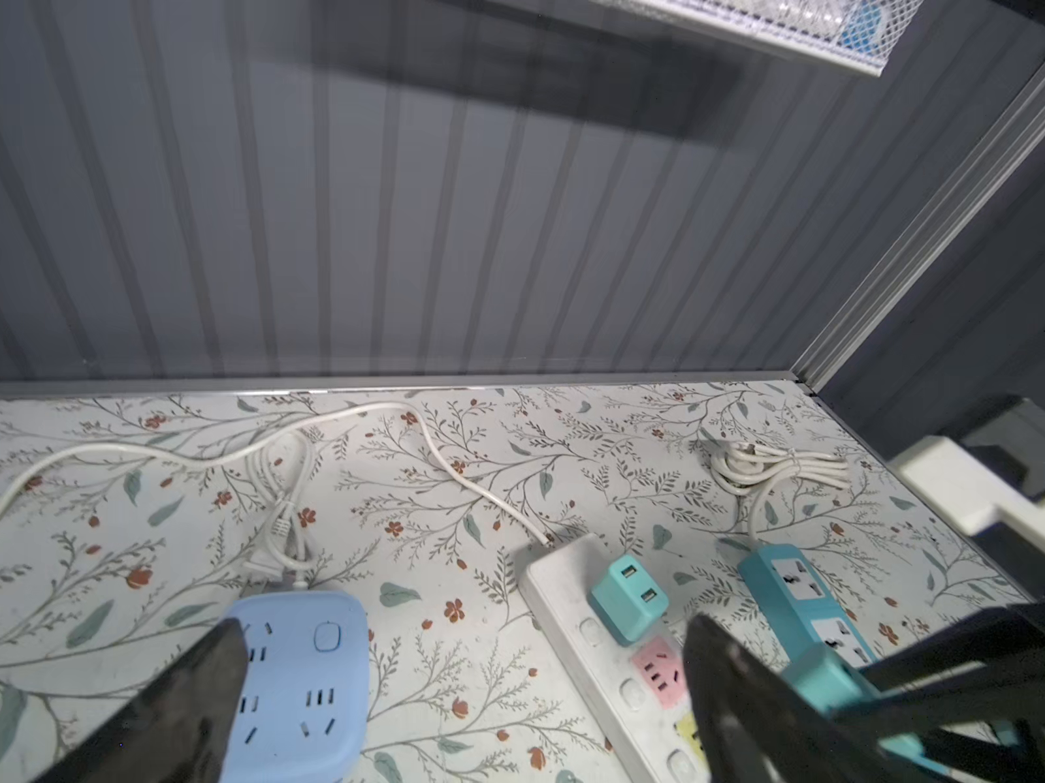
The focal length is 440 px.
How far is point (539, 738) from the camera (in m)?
0.293
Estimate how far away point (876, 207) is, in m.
0.557
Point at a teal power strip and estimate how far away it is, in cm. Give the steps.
Position in the image: (806, 611)
Edges: (774, 632), (831, 593)
Span in pixels = sqrt((831 - 774)^2 + (632 - 593)^2) = 69 px
Real span ≈ 6.0 cm
Depth = focal length * real span / span in pixels = 440 * 6.0 / 69 = 38.3 cm
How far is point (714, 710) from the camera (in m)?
0.082
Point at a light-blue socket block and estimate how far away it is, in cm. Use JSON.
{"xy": [304, 684], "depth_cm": 26.4}
